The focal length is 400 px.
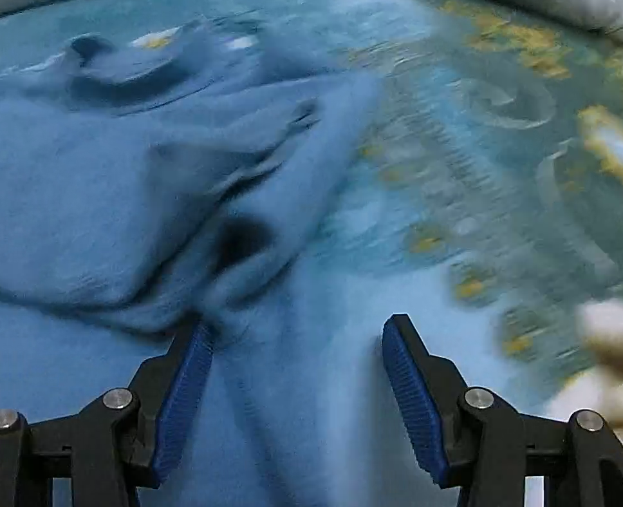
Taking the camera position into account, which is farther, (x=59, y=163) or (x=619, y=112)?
(x=619, y=112)

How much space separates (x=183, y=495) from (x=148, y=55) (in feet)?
0.744

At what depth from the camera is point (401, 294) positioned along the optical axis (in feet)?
0.438

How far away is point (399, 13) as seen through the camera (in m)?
0.269

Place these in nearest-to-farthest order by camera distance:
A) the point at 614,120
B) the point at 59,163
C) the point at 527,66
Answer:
1. the point at 59,163
2. the point at 614,120
3. the point at 527,66

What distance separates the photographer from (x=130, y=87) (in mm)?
180

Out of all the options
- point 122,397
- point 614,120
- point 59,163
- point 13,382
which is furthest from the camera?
point 614,120

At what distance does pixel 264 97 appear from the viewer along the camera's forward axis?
0.166 m

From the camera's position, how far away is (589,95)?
221mm

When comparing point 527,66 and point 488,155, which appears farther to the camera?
point 527,66

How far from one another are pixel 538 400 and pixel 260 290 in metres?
0.103

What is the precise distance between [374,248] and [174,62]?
0.145 m

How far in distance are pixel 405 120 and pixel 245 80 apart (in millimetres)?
85

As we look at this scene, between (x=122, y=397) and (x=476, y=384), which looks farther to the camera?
(x=476, y=384)

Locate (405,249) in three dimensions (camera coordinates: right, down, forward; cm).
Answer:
(3.5, -0.1, 14.4)

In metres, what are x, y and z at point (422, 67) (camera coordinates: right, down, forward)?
(0.071, -0.114, 0.220)

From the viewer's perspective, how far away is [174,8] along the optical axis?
0.276m

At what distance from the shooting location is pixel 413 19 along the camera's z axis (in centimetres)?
26.4

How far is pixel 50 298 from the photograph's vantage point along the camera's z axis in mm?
119

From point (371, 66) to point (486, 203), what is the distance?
0.378 feet

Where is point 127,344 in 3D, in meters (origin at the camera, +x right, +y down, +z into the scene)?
(-0.061, 0.031, 0.119)

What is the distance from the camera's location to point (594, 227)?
152 mm

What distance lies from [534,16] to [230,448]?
439 millimetres
